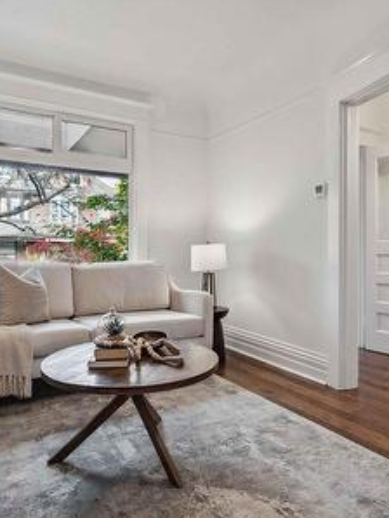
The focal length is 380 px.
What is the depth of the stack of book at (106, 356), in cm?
176.7
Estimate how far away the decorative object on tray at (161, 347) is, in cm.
190.0
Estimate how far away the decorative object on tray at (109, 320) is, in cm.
196.2
